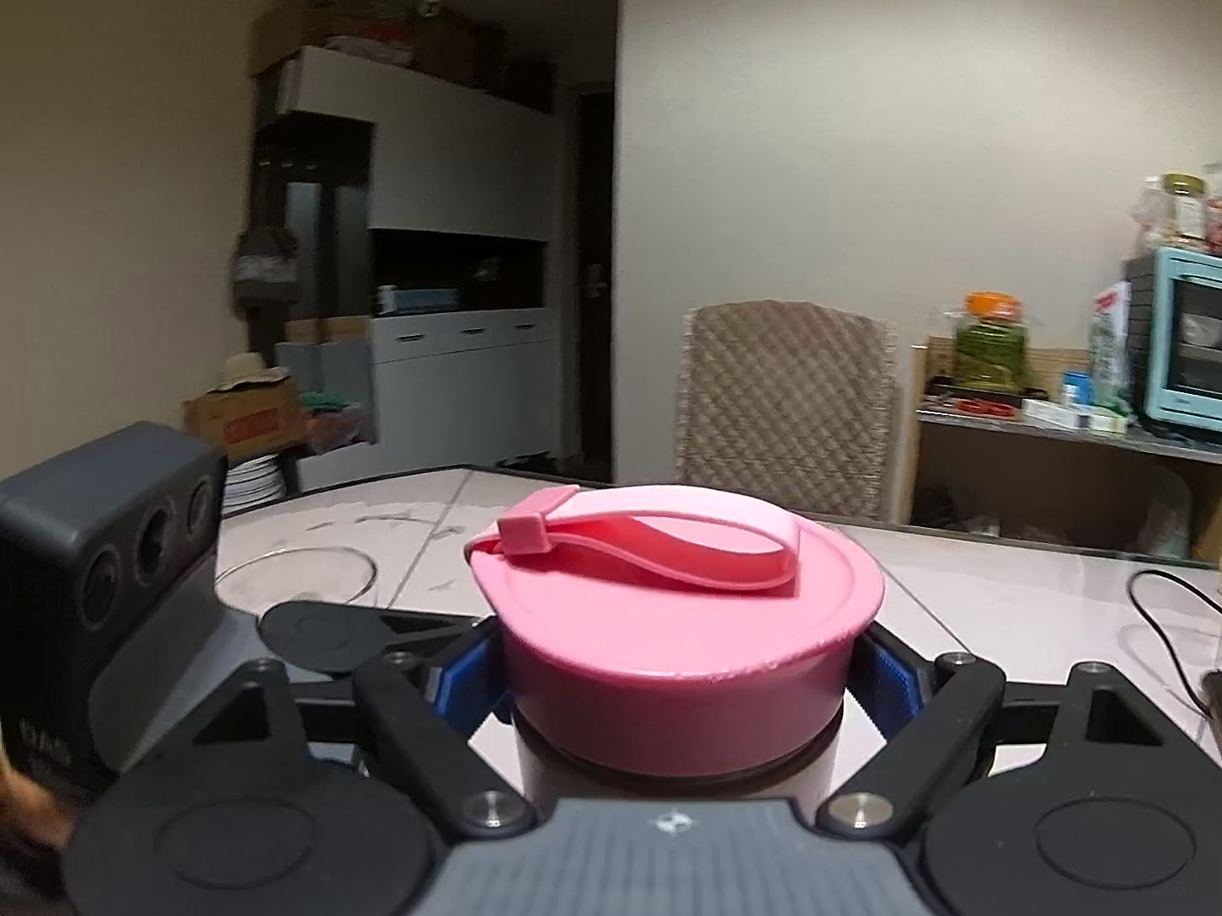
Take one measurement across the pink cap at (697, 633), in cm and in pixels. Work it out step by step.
True size: about 6.7 cm
Opposite edges: (504, 633), (860, 633)
Apparent size = 860 - 504 = 356 px
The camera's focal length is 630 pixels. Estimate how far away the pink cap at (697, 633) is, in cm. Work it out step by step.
Distance from the camera = focal length * true size / apparent size = 630 * 6.7 / 356 = 11.9 cm
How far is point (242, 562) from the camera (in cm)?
44.2
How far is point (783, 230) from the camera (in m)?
1.256
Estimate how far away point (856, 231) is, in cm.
119.0
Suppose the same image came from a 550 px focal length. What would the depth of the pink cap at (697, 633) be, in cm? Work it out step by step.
Distance from the camera = focal length * true size / apparent size = 550 * 6.7 / 356 = 10.4 cm
